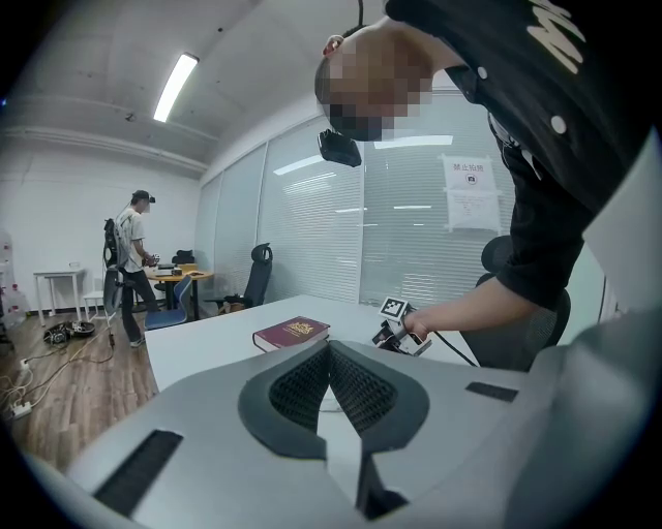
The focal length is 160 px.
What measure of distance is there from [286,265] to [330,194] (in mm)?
698

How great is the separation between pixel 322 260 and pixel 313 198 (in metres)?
0.50

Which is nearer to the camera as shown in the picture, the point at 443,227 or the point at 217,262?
the point at 443,227

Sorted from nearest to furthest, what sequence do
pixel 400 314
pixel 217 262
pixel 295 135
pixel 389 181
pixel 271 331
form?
pixel 400 314 → pixel 271 331 → pixel 389 181 → pixel 295 135 → pixel 217 262

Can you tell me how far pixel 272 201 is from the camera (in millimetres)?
1420

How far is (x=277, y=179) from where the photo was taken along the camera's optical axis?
138.7cm

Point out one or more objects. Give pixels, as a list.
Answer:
- person (129, 263)

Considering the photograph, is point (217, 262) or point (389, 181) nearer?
point (389, 181)

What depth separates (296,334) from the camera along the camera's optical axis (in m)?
0.47

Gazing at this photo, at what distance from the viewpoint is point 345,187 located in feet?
3.44

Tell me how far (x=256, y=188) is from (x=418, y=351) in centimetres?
192.3

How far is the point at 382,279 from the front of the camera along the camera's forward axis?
95.4cm

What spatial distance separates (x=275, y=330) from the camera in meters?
0.48

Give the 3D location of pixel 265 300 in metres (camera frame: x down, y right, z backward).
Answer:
(0.377, -0.643, -1.511)

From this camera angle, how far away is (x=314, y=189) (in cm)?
118.1

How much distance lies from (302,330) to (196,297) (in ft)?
8.55

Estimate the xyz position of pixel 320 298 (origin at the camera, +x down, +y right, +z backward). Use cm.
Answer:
(24.1, -5.6, -106.5)

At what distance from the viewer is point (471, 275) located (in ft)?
2.27
